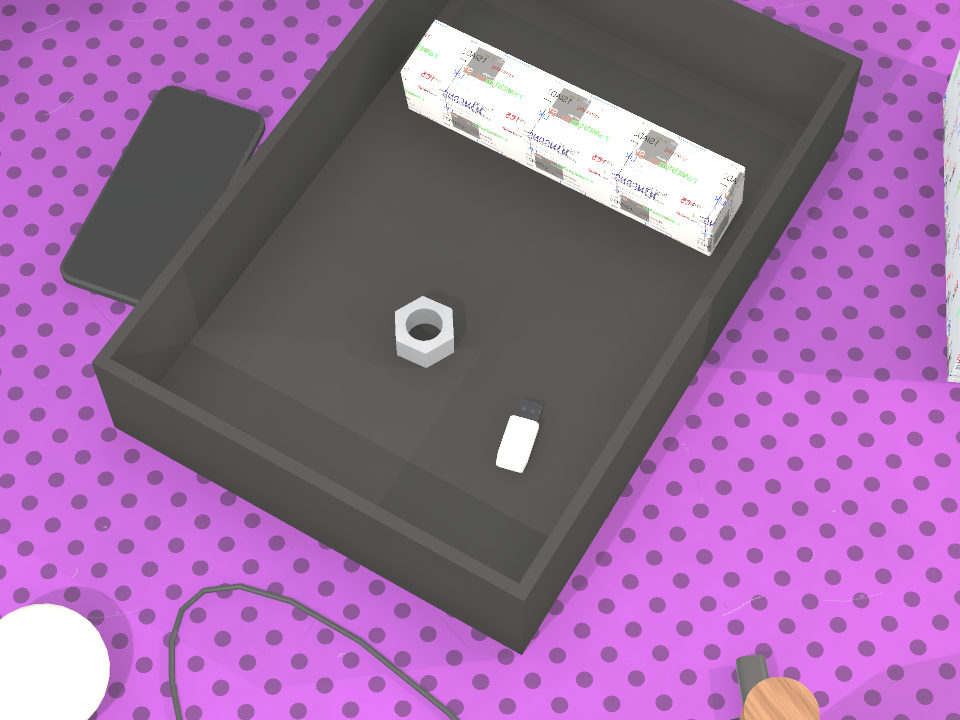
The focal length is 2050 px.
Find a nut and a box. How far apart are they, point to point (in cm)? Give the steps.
Nut: at (424, 315), depth ~ 114.9 cm
Box: at (573, 137), depth ~ 116.3 cm
Offset in the image plane ~ 13.2 cm
Depth offset = 116.3 - 114.9 = 1.4 cm
Distance = sqrt(offset in the image plane**2 + depth offset**2) = sqrt(13.2**2 + 1.4**2) = 13.3 cm
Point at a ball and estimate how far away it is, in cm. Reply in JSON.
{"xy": [50, 664], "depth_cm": 99.7}
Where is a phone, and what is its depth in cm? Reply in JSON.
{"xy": [160, 191], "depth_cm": 119.4}
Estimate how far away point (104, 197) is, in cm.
119.2
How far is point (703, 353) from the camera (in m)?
1.135
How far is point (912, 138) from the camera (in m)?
1.220
